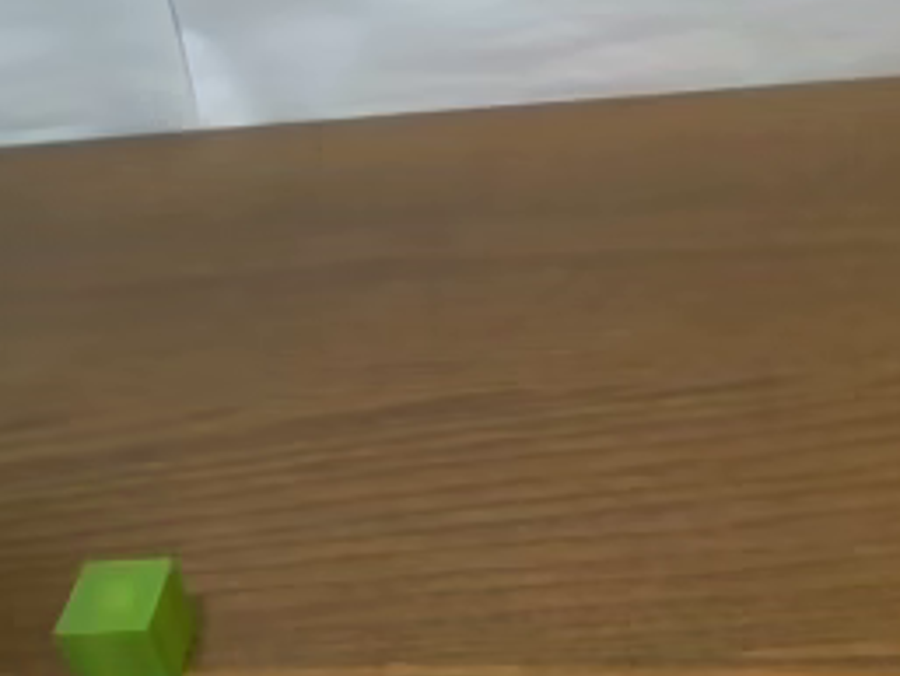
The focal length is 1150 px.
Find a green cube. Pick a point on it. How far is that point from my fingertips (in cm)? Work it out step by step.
Where the fingertips would meet: at (524, 660), depth ≈ 9.8 cm
Green cube: at (127, 625), depth ≈ 30.4 cm
Forward = object depth − fingertip depth = 30.4 − 9.8 = 20.6 cm
Right of the fingertips ≈ -10.5 cm
Down from the fingertips ≈ 5.2 cm
Distance = √(forward² + right² + down²) = √(20.6² + (-10.5)² + 5.2²) = 23.7 cm
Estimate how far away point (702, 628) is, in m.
0.316
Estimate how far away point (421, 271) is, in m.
0.498
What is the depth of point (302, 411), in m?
0.421
